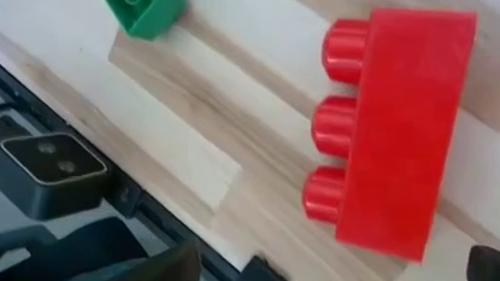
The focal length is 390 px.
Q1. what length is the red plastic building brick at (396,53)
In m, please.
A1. ~0.093 meters

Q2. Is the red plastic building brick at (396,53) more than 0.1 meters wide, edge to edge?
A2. No

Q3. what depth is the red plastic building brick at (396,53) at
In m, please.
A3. ~0.146 meters

